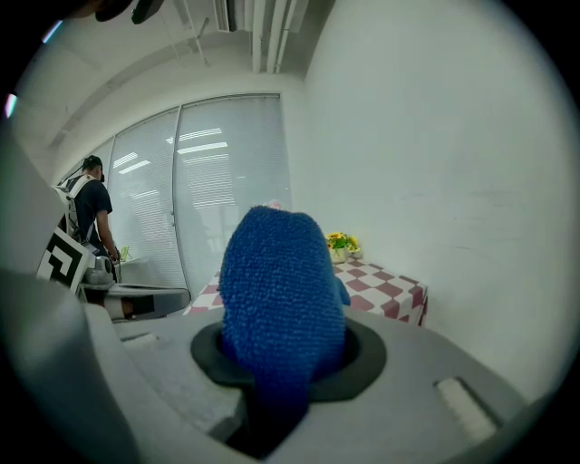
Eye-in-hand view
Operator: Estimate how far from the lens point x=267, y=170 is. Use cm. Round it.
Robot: 116 cm.
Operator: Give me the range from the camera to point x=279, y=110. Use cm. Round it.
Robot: Its depth is about 113 cm.
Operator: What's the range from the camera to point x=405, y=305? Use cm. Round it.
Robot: Its depth is about 30 cm.
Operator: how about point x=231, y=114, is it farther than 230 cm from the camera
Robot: no
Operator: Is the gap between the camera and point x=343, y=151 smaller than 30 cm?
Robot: no
